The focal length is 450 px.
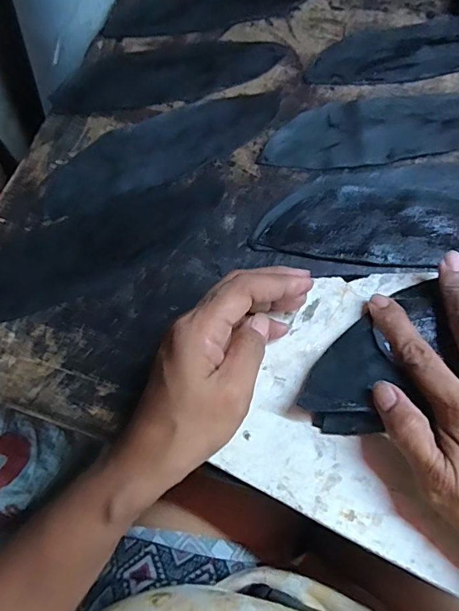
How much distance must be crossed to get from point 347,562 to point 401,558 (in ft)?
0.382

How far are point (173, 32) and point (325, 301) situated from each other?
313 millimetres

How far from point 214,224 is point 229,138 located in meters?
0.084

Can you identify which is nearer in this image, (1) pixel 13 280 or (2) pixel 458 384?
(2) pixel 458 384

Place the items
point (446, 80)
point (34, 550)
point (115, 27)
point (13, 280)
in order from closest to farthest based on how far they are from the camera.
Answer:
point (34, 550) → point (13, 280) → point (446, 80) → point (115, 27)

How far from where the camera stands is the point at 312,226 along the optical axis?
1.133 feet

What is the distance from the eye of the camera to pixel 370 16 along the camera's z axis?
423mm

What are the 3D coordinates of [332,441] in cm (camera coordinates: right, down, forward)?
(6.2, 8.2, 27.3)

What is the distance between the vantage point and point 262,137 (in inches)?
14.94

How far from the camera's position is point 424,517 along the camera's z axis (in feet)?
0.842

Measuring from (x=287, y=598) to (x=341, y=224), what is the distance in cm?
26.4

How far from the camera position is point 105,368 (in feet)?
1.042

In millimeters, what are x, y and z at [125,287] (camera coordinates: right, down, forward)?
(-78, -13, 337)

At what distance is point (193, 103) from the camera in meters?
0.396

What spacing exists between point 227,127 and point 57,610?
1.184ft

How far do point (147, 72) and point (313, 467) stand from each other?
0.365 meters

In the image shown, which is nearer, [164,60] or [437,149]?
[437,149]

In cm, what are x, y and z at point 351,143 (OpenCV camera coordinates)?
(10.1, -13.5, 37.0)

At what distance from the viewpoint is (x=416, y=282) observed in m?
0.304

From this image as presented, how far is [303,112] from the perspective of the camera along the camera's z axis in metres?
0.386

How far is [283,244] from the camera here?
0.342 m

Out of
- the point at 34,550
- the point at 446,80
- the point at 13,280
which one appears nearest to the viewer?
the point at 34,550

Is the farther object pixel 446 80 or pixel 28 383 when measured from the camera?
pixel 446 80
